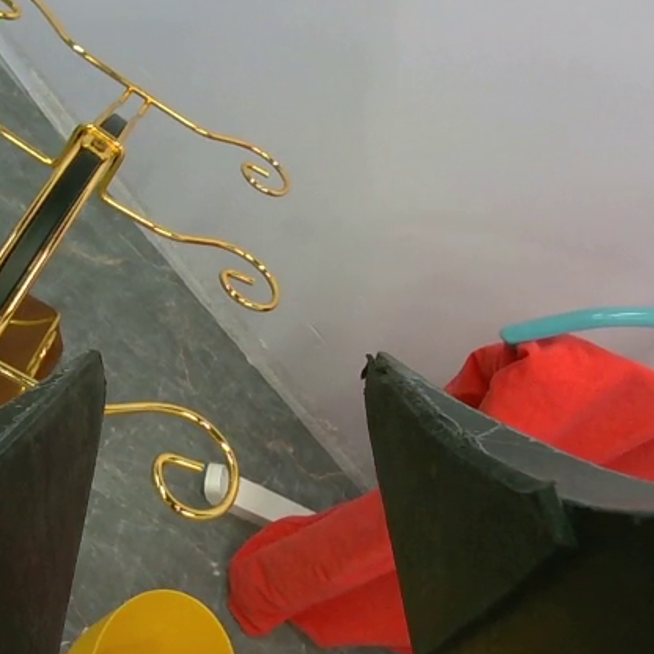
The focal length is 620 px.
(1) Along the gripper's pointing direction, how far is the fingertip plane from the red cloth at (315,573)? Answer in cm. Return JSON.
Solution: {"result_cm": 4.3}
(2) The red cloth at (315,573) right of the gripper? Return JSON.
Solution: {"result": true}
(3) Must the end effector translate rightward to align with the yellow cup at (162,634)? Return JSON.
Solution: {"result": false}
